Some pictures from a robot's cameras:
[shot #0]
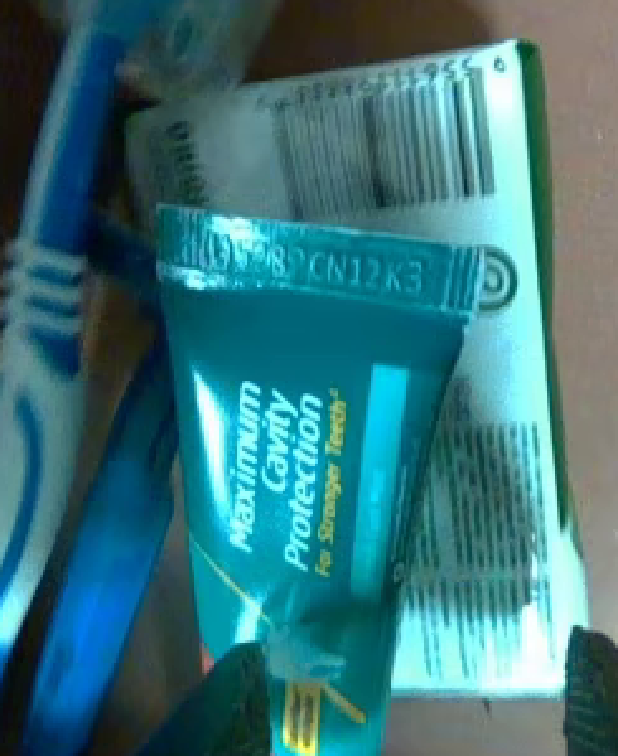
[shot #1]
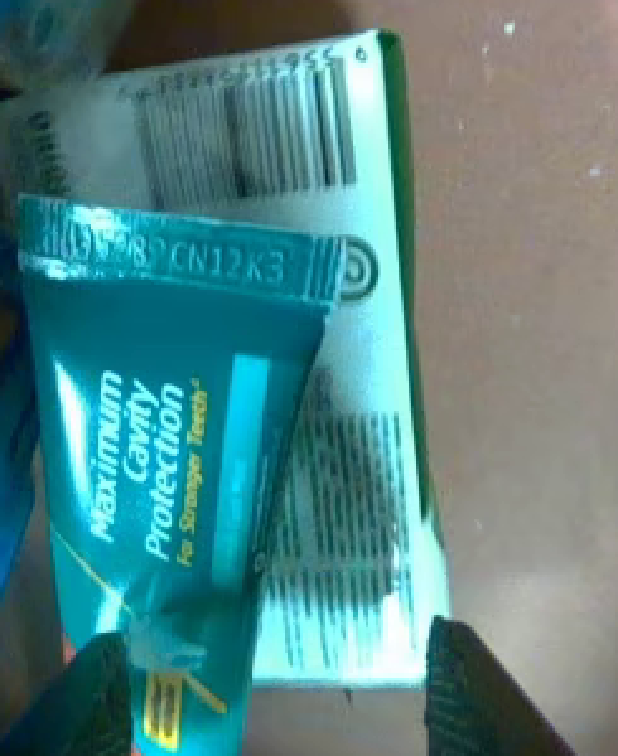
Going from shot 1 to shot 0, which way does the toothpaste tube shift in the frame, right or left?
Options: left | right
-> right
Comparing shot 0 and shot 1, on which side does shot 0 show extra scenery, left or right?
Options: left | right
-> left
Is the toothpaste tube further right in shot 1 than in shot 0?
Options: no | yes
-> no
